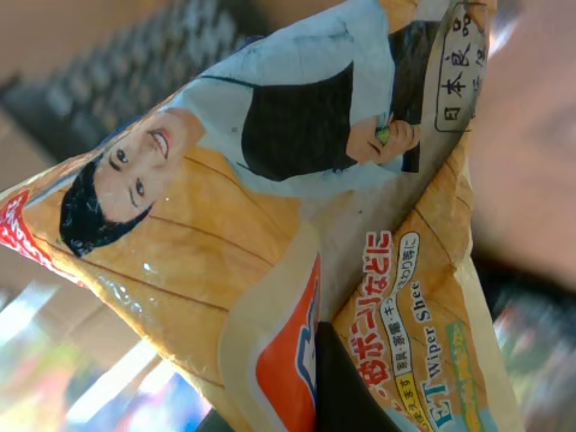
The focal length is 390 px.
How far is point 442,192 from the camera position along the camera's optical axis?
0.364 ft

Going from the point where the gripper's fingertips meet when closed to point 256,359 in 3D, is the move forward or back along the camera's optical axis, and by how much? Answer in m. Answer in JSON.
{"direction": "back", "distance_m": 0.027}

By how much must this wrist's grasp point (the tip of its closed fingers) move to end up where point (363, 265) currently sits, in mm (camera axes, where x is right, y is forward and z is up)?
(22, 13, 21)

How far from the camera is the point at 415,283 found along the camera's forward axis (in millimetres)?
111

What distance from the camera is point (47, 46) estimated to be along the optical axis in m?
0.708

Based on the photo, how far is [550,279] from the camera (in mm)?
366

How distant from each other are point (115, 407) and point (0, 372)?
0.817 ft

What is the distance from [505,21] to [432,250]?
18.4 centimetres

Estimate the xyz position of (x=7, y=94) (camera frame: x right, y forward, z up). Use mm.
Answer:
(-248, 337, 108)

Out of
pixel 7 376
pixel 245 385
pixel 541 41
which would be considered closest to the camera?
pixel 245 385

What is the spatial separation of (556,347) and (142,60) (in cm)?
49.6

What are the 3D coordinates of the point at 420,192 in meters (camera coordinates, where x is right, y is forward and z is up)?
(0.038, 0.111, 0.007)

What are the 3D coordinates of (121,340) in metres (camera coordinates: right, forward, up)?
(-0.371, 0.862, -0.277)

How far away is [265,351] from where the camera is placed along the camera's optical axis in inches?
2.72

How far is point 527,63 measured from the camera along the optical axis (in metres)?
0.233

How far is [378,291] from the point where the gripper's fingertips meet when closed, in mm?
33

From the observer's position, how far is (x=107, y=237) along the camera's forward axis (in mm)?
72

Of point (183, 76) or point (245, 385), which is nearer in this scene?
point (245, 385)

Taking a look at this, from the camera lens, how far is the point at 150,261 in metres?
0.071

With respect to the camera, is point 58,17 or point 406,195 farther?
point 58,17

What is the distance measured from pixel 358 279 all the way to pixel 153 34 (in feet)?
1.225

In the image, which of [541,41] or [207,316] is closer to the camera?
[207,316]

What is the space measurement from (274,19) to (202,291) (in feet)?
1.392

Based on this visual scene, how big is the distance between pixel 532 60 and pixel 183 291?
25.1 centimetres

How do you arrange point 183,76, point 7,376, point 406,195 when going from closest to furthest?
1. point 406,195
2. point 183,76
3. point 7,376

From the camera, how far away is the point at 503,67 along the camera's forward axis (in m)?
0.248

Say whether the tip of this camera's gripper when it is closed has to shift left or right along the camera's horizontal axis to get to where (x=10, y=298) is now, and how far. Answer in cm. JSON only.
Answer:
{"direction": "left", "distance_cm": 55.4}
